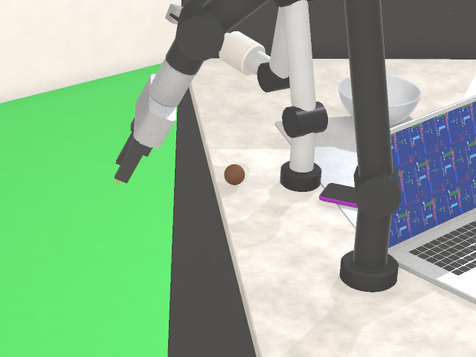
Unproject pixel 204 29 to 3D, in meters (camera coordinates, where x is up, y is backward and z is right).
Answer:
(0.231, -2.552, -0.051)

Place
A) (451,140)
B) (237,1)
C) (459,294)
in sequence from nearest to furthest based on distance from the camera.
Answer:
1. (237,1)
2. (459,294)
3. (451,140)

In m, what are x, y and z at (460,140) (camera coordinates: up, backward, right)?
(0.070, -3.016, 0.407)

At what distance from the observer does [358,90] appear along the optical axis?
8.705ft

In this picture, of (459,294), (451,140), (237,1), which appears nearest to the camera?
(237,1)

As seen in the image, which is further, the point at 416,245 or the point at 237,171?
the point at 237,171

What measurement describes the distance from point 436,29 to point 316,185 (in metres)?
0.791

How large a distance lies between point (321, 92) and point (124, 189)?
1.633 metres

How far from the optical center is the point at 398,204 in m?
2.718

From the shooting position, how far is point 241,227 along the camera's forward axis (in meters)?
2.975

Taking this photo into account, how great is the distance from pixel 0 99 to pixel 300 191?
8.921 ft

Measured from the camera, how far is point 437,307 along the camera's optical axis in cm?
274.9

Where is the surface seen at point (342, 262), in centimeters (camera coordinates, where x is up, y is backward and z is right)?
(-14.4, -280.4, 17.8)

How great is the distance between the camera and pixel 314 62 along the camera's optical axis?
3.736 meters

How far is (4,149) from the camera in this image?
532.1 centimetres

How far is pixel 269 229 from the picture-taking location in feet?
9.762

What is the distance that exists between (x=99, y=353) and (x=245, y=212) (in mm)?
1309

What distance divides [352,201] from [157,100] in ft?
1.895

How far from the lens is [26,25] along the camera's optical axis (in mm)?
5615

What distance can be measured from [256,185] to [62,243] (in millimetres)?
1719

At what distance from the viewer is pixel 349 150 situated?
129.94 inches

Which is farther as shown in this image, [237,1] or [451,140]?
[451,140]
